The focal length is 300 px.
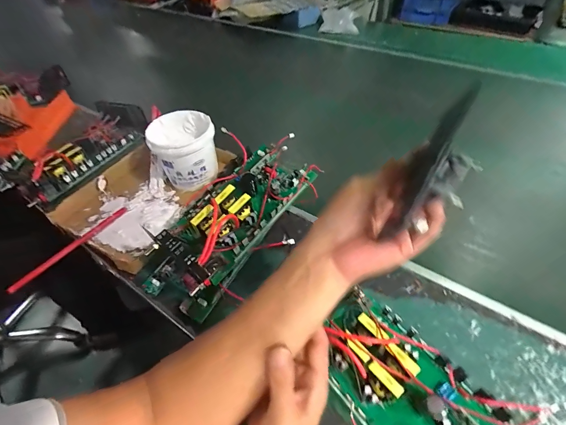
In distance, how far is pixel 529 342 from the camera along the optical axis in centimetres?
40.3

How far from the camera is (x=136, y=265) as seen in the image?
51.2 centimetres

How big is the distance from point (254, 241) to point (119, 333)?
98.3cm

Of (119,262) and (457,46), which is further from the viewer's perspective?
(457,46)

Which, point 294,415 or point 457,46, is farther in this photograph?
point 457,46

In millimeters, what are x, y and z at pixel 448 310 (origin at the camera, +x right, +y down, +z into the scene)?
(237, 140, 436)

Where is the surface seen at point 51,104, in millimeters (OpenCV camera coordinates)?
(-660, -308, 867)

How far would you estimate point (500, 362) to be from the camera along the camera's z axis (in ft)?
1.279

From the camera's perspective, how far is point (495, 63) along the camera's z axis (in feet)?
3.378

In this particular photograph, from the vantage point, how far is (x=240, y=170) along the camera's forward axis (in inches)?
21.80

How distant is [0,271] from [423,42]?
1488 millimetres

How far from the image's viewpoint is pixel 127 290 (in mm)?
1029

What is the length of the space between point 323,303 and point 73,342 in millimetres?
1236

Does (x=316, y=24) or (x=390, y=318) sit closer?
(x=390, y=318)

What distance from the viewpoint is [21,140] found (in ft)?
2.487

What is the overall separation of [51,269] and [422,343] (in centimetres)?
97.1

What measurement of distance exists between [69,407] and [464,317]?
0.469 metres

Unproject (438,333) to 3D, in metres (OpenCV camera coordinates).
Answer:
(0.212, 0.164, 0.416)

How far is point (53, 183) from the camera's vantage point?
2.144 feet

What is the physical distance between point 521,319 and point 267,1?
4.823 ft

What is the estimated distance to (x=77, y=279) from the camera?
927mm

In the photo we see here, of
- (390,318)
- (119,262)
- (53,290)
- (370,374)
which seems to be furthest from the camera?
(53,290)

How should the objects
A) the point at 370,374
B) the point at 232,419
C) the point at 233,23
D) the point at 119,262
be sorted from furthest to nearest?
1. the point at 233,23
2. the point at 119,262
3. the point at 370,374
4. the point at 232,419
